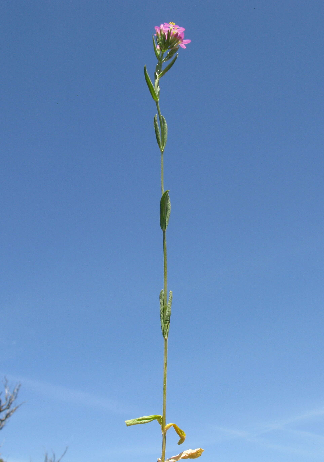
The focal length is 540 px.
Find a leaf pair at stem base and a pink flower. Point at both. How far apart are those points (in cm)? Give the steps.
Leaf pair at stem base: pixel (159, 421), depth ≈ 23.3 cm
Pink flower: pixel (173, 36), depth ≈ 28.3 cm
Offset across the image ≈ 18.4 cm
Depth offset = 28.3 - 23.3 = 5.0 cm
Straight-line distance = √(offset across the image² + depth offset²) = √(18.4² + 5.0²) = 19.1 cm
